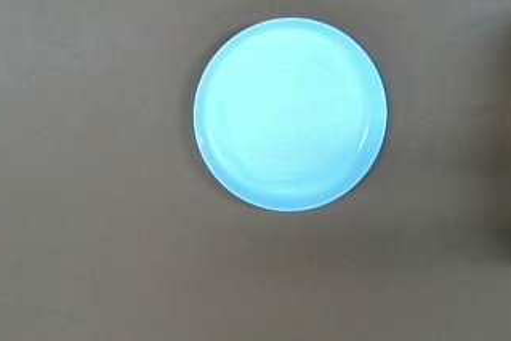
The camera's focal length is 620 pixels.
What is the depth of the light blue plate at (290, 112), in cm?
59.7
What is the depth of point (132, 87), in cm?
60.9
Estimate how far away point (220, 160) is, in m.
0.61
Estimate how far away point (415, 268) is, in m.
0.64
